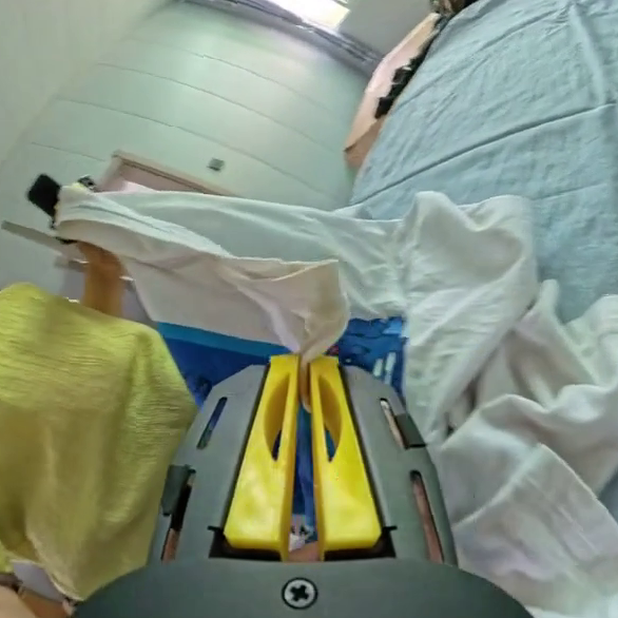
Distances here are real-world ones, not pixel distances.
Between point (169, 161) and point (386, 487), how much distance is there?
120.29 inches

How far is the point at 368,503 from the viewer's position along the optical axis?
0.191 feet

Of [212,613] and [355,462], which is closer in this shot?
[212,613]

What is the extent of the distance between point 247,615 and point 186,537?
0.96 inches

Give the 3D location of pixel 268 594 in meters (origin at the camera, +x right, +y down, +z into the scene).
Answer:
(-0.007, 0.048, 0.035)

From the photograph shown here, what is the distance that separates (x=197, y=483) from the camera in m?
0.061

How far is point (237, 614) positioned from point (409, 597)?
3.1 centimetres

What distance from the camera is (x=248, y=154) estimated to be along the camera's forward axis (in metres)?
2.812

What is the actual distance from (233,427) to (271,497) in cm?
2.5

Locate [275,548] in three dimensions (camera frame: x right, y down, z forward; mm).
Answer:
(-7, 51, 49)

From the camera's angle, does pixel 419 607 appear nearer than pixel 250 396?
Yes

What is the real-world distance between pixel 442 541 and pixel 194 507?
0.059 metres

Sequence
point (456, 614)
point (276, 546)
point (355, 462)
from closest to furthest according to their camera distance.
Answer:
point (456, 614)
point (276, 546)
point (355, 462)

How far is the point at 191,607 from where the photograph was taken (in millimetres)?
31

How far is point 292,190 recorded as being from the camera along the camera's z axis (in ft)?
9.820

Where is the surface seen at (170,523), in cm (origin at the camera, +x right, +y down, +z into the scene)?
(-3.3, 4.9, 5.2)

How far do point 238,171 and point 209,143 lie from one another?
41.8cm

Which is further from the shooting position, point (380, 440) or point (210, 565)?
point (380, 440)

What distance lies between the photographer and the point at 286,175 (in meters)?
2.981

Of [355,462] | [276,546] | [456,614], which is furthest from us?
[355,462]

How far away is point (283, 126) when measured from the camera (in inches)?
120.03

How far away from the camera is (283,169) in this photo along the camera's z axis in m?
2.973

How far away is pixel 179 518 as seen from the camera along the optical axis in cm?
5.5
